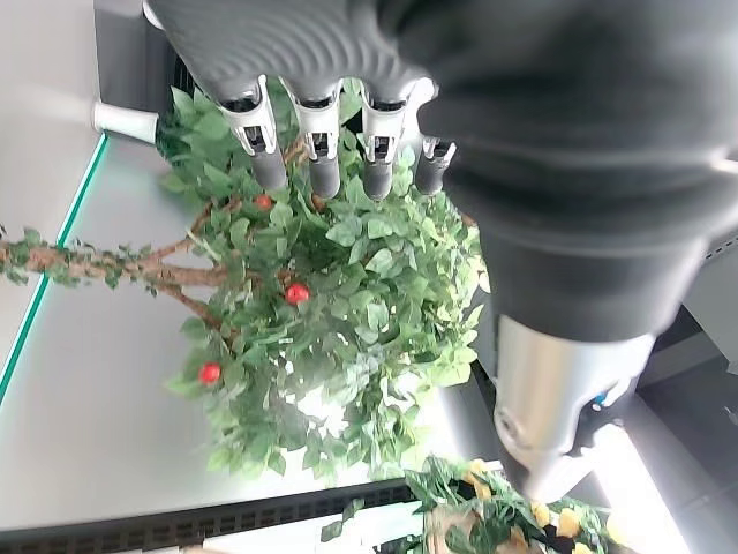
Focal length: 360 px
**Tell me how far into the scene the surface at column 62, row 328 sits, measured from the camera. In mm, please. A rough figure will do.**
About 814 mm.

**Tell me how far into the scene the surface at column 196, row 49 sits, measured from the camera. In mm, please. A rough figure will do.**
About 76 mm.

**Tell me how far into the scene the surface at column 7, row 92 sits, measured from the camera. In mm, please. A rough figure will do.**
About 607 mm.

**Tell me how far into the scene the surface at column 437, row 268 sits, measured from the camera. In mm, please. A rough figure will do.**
About 581 mm.

